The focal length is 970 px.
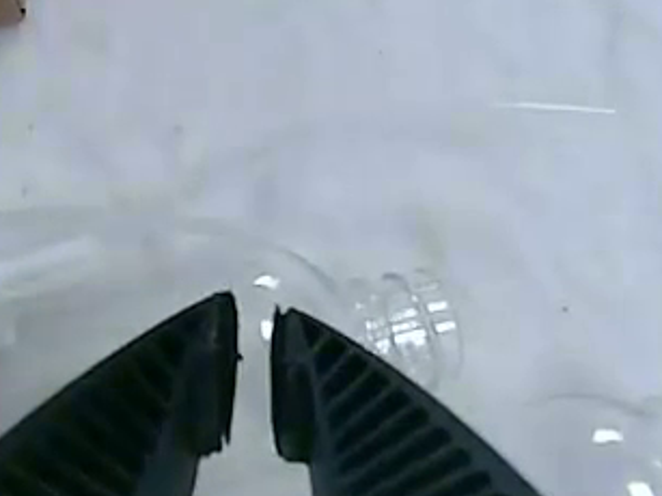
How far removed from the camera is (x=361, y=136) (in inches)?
8.67

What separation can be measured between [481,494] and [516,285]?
0.386 ft

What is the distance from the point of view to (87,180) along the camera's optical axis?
8.44 inches

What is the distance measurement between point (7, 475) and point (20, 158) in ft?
0.424

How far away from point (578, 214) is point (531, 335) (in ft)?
0.097

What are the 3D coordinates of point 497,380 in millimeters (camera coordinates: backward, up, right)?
(-208, -28, 35)

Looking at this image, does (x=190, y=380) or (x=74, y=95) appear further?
(x=74, y=95)

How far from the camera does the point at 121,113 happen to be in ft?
0.724

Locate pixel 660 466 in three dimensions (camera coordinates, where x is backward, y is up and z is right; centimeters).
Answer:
(-20.2, -4.4, 6.7)

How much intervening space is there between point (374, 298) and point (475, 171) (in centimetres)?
3.7

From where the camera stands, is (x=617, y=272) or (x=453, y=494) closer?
(x=453, y=494)

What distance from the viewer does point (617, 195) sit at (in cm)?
22.0

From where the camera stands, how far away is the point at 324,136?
0.220 meters

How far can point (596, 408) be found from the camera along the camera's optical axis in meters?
0.206

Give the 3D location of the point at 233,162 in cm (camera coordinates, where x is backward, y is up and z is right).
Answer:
(-21.9, 1.9, -2.2)

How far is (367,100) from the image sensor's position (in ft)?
0.731

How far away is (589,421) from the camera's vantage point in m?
0.205

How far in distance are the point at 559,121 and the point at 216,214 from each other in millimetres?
81

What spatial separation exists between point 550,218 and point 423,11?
0.192 ft

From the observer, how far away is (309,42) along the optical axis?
22.7 cm

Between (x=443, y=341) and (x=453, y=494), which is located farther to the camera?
(x=443, y=341)
